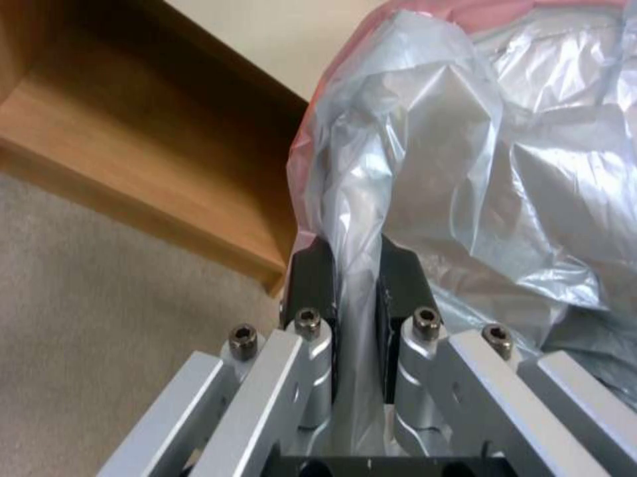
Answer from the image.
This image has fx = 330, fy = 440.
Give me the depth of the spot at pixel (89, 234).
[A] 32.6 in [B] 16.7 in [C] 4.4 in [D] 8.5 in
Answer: [B]
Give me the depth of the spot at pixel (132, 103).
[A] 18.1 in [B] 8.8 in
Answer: [A]
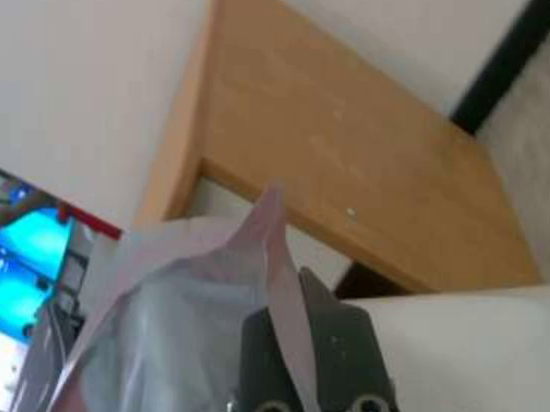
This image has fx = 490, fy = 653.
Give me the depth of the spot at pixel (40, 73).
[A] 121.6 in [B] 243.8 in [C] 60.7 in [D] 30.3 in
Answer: [D]
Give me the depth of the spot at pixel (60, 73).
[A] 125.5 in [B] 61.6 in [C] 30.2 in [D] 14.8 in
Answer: [C]
